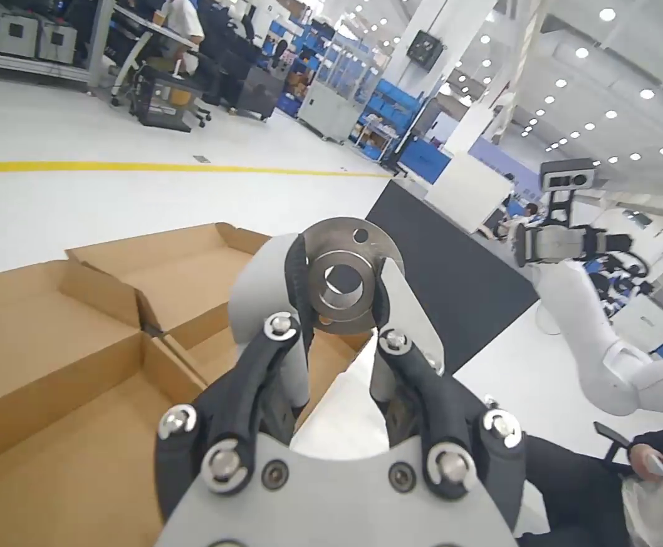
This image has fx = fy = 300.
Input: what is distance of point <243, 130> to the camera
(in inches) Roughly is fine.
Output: ~152 inches
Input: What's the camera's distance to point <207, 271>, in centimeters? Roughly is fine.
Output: ~59 centimeters
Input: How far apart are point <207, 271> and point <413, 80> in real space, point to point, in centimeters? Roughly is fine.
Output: ~666 centimeters
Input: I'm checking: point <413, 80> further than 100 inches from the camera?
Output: Yes
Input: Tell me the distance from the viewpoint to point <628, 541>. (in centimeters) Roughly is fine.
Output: ~75 centimeters
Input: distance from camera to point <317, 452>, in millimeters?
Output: ~435 millimeters
